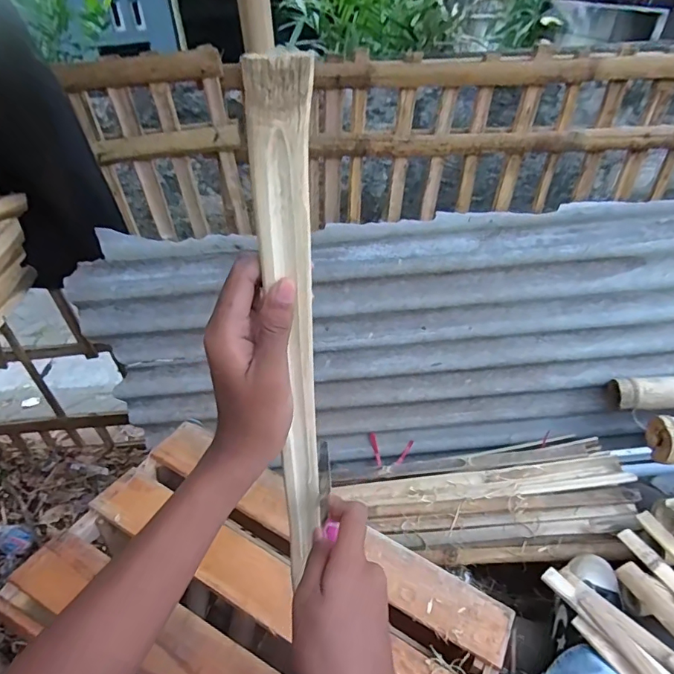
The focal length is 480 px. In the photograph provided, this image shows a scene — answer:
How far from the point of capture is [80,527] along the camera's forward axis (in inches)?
23.57

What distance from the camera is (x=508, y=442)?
1.110 metres

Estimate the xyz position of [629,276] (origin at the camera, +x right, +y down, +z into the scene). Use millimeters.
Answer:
(563, -105, 972)

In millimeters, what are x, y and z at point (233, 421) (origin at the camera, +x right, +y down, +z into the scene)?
(-65, 55, 295)

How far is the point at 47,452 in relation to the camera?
1330 mm

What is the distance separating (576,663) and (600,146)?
3.078 feet

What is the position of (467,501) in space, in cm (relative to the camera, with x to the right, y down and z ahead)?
(24.8, 31.8, 87.7)

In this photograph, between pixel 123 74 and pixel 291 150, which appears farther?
pixel 123 74

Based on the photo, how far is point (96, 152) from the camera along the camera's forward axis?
98.2cm

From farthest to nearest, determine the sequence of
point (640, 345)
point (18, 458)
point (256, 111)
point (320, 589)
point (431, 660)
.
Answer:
1. point (18, 458)
2. point (640, 345)
3. point (431, 660)
4. point (320, 589)
5. point (256, 111)

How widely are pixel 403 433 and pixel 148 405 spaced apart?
58.9 cm

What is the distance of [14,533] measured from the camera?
3.512ft

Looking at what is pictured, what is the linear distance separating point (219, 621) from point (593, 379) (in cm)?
96.1

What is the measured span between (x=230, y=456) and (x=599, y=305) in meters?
0.942

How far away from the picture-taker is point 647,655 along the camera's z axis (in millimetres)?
590

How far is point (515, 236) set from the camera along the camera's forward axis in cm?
94.5

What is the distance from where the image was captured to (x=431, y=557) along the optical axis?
850 mm

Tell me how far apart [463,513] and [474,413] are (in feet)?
0.925

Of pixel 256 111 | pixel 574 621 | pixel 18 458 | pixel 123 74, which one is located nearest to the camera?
pixel 256 111

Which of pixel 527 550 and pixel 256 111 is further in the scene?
pixel 527 550

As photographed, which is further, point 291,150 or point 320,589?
point 320,589

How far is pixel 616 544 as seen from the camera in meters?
0.790

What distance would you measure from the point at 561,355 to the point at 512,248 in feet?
0.908
